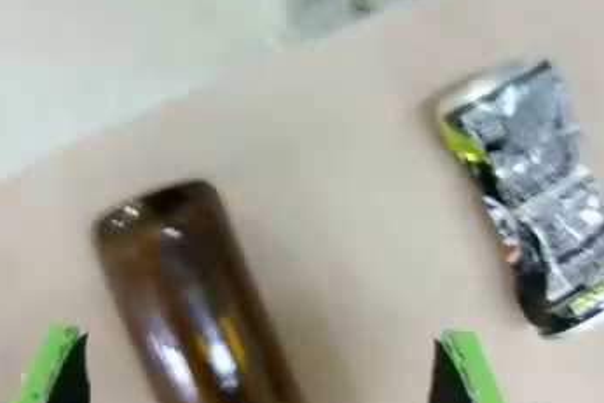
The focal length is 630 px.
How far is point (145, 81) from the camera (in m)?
1.24
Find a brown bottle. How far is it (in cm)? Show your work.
Location: (187, 300)
Opposite edges: (161, 402), (279, 354)
Size in the image = √((279 - 161)² + (402 - 354)²) = 127 px
Physical size ≈ 4.9 cm
Distance = focal length × physical size / size in the image = 630 × 4.9 / 127 = 24.3 cm
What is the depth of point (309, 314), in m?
0.27
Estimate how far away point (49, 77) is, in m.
1.26
